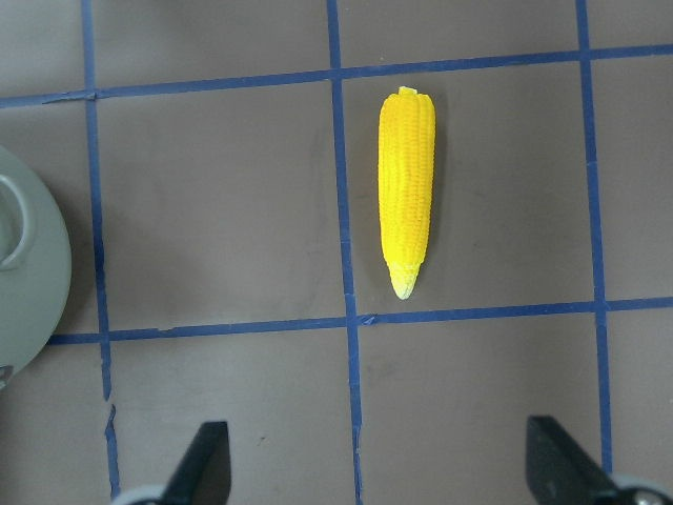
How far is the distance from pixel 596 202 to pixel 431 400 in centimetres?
24.3

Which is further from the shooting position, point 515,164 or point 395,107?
point 515,164

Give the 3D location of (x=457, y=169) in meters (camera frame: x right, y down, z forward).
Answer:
(0.113, -0.080, 0.461)

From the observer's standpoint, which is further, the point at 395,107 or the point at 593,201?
the point at 593,201

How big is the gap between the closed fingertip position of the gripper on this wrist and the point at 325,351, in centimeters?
31.3

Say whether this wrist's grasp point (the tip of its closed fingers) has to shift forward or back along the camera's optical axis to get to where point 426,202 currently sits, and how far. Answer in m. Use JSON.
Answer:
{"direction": "forward", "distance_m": 0.265}

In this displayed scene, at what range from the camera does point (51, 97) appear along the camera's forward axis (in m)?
0.475

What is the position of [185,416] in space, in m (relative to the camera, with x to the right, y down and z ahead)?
(-0.149, 0.158, 0.477)

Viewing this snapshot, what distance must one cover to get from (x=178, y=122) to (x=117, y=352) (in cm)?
23.2

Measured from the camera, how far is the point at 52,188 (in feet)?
1.562

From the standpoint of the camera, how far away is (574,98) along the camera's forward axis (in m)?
0.455

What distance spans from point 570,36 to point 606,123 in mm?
88

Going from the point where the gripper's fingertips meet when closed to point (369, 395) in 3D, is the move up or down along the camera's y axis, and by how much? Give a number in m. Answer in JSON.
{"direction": "down", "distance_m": 0.077}

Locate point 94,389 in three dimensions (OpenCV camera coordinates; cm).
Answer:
(-24.0, 13.4, 48.0)

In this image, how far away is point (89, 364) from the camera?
479 mm

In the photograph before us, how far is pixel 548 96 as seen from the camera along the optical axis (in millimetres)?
456

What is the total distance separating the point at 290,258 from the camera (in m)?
0.469

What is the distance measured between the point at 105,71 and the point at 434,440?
0.478 metres

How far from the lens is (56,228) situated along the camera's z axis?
43.0 cm

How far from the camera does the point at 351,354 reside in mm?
469

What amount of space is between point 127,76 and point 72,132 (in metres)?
0.077

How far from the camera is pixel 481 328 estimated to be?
1.521 ft

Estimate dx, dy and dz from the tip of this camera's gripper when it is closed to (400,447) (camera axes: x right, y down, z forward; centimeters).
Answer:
(4.8, 12.8, 30.9)

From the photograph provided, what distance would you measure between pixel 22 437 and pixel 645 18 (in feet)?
2.372

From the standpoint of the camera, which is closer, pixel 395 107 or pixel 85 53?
pixel 395 107
